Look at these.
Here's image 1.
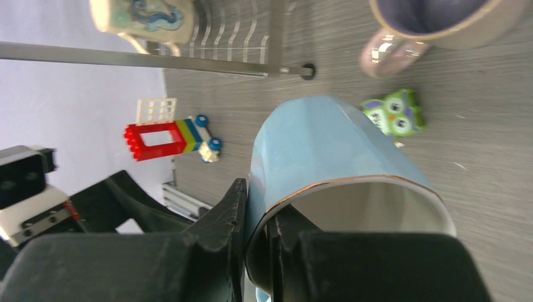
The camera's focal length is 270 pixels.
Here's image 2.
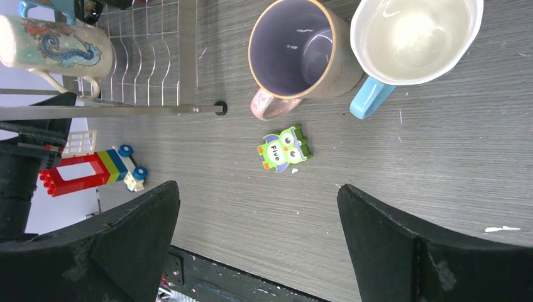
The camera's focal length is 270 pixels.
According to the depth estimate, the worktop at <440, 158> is twenty-nine centimetres from the camera.
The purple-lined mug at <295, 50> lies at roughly thirty-two centimetres from the camera.
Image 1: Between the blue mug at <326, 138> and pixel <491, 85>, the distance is twenty-three centimetres.
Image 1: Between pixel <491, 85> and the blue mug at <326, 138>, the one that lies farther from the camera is pixel <491, 85>.
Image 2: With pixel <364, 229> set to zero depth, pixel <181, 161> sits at forty-one centimetres.
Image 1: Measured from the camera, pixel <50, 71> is sixty centimetres away.
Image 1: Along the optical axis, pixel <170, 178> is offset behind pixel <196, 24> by thirty-one centimetres.
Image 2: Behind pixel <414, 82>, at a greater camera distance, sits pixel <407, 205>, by twelve centimetres.
